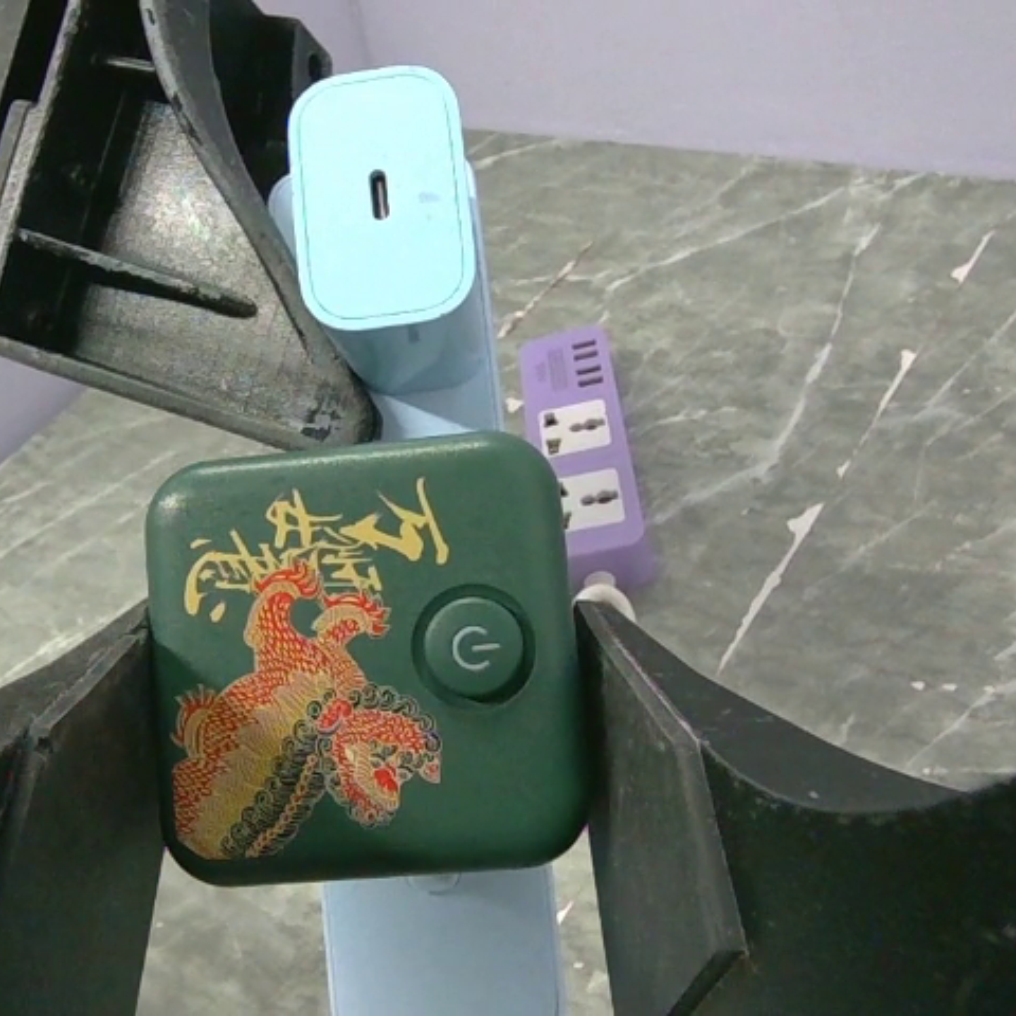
If the gripper ignored the item closer to the image's bottom edge, which of the purple power strip near (568,390) or the dark green socket cube near (367,697) would it pick?
the purple power strip
A person facing toward the camera: which side of the dark green socket cube near (367,697) is the purple power strip near (568,390) on for them, left or right?
left
If the purple power strip near (568,390) is to end up where the dark green socket cube near (367,697) is now, must it go left or right in the camera view?
left
Dragging both straight at the camera, does the purple power strip near (568,390) reach it before the dark green socket cube near (367,697)?
no
